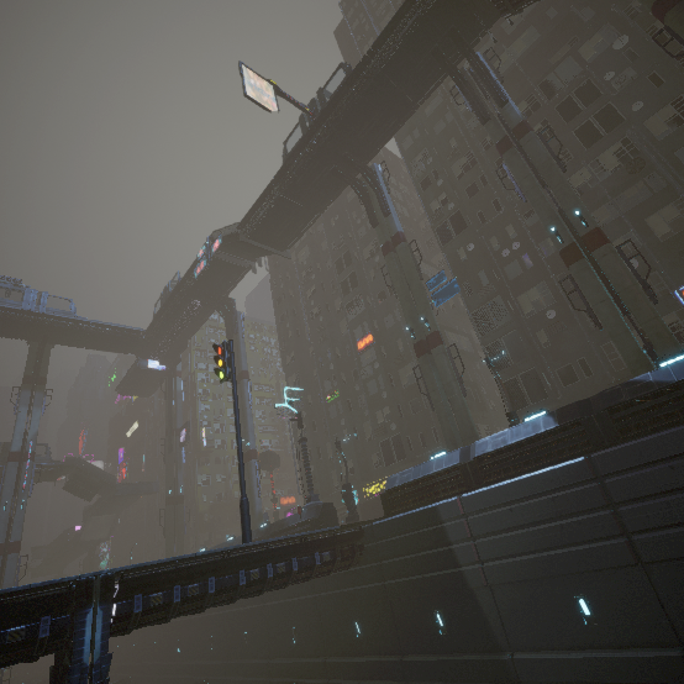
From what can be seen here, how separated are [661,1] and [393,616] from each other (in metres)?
33.5

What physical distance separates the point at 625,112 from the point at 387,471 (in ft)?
104

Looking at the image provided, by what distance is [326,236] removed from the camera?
47.0 m

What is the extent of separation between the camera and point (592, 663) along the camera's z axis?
13219 millimetres

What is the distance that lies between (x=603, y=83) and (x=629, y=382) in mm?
24138

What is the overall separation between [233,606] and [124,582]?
1973 cm

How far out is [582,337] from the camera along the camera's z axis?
2527 centimetres

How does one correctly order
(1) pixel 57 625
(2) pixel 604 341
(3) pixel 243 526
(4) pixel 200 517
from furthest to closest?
(4) pixel 200 517
(2) pixel 604 341
(3) pixel 243 526
(1) pixel 57 625

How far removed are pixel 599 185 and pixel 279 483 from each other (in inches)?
2755

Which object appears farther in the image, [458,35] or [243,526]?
[458,35]

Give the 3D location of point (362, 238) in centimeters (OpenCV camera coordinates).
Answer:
(241, -1162, 4430)

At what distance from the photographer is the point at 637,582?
42.0 feet

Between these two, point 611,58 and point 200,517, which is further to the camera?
point 200,517

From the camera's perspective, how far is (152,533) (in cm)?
7171

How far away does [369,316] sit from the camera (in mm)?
39140

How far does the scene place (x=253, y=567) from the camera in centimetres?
1803

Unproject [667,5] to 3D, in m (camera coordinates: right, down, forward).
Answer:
(16.06, -16.59, 18.58)

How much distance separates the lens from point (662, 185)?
24.1 metres

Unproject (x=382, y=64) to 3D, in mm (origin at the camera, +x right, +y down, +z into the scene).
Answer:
(2730, -18417, 26007)

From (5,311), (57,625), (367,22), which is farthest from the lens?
(367,22)

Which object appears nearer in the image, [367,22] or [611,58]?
[611,58]

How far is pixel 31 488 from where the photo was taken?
144ft

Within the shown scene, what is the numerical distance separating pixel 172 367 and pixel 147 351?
4.18 metres
